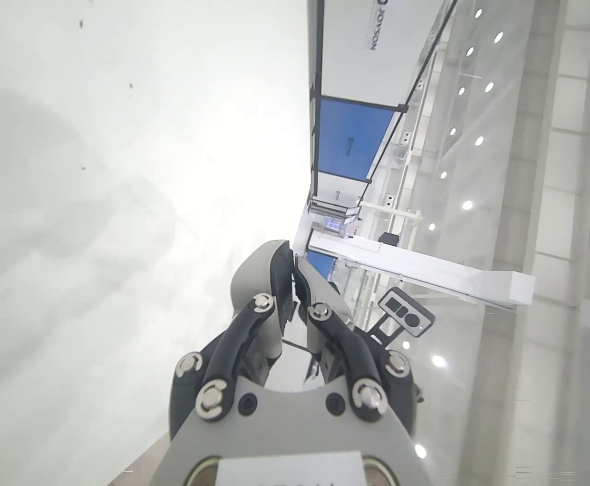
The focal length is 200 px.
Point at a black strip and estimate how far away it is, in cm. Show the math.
Location: (402, 108)
Edge pixels: (321, 99), (408, 108)
Span in the image = √((408 - 321)² + (108 - 99)²) = 87 px
Actual span ≈ 70.8 cm
Distance from the camera = focal length × actual span / span in the image = 200 × 70.8 / 87 = 162.8 cm
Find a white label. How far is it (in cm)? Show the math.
Location: (334, 468)
Edge pixels: (218, 468), (362, 468)
Span in the image = 362 - 218 = 144 px
Actual span ≈ 3.3 cm
Distance from the camera = focal length × actual span / span in the image = 200 × 3.3 / 144 = 4.6 cm
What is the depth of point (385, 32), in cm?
128.4
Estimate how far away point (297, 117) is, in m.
0.372
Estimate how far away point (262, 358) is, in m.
0.089
